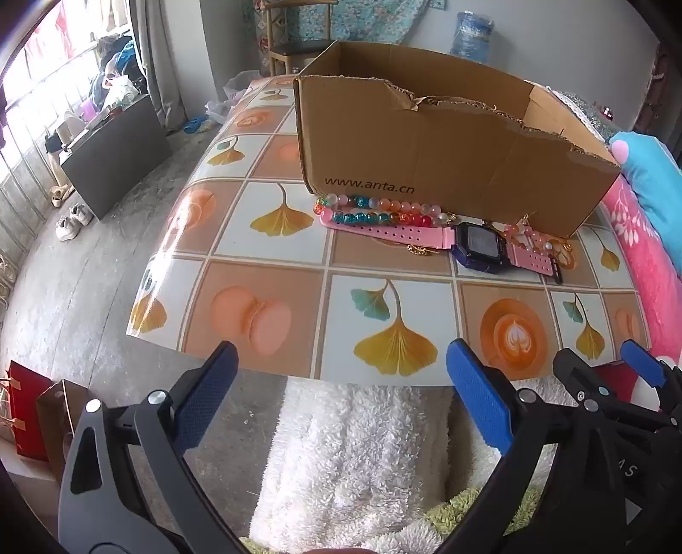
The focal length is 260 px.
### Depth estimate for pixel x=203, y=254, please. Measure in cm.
The camera is 19.9 cm from pixel x=203, y=254.

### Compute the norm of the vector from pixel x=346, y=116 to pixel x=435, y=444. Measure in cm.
approx 24.9 cm

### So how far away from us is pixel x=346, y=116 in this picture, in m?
It's roughly 0.160 m from the lens.

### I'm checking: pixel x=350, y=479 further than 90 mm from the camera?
yes

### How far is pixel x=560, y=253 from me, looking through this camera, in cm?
Estimated at 20.9 cm.

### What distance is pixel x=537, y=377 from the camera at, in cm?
14.5 cm from the camera.

